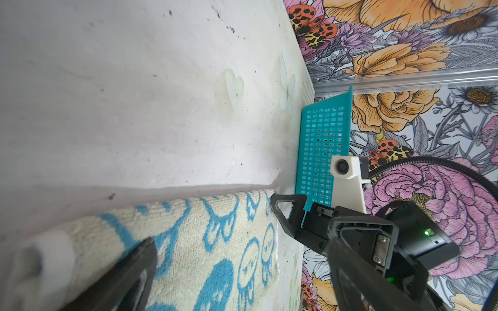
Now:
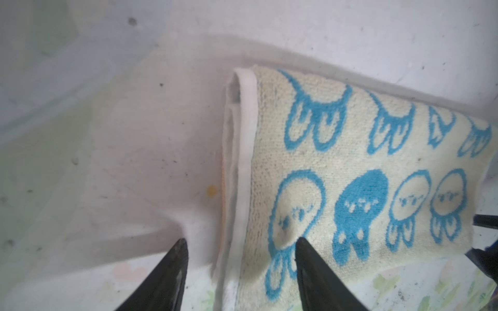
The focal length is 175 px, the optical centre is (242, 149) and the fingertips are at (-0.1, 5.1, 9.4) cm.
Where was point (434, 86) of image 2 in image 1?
[249, 176]
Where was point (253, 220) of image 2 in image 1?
out of view
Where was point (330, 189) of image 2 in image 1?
[183, 308]
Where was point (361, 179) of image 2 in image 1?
[211, 277]
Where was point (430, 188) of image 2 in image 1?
[259, 248]
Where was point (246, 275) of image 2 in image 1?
out of view
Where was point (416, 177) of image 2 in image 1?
[250, 245]
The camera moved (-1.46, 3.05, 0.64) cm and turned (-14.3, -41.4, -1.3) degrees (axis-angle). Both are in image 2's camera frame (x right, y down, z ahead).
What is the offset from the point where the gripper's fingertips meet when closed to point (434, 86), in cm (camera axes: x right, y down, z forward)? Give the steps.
Match in image 1: (249, 176)
Lens distortion: small, but non-square pixels can throw off triangulation
Estimated depth ≈ 13.8 cm
Right of the camera ≈ 15.2 cm
Down from the camera ≈ -4.6 cm
Offset = (right, down, depth) - fingertips = (15.2, -4.6, 13.8) - (-0.1, 5.1, 9.4) = (15.3, -9.7, 4.4) cm
Between the fingers? no
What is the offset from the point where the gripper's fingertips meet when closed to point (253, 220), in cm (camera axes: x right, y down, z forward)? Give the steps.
Match in image 1: out of view, so can't triangulate
Estimated depth ≈ 8.9 cm
Right of the camera ≈ 0.5 cm
Down from the camera ≈ 3.4 cm
Offset = (right, down, depth) - fingertips = (0.5, 3.4, 8.9) - (-0.1, 5.1, 9.4) = (0.6, -1.7, -0.5) cm
Between the fingers? maybe
